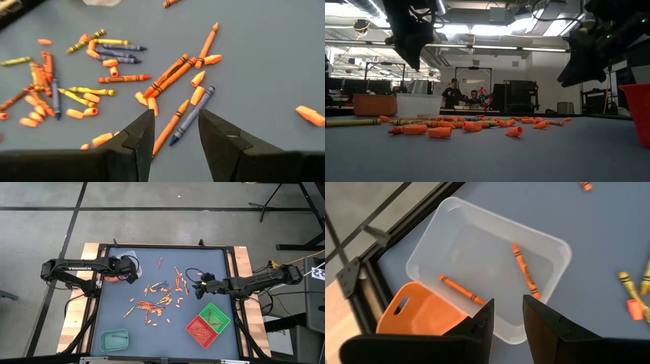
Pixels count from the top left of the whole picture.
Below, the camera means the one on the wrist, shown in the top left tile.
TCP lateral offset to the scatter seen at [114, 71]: 0.088 m to the left
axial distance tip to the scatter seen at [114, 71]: 0.167 m
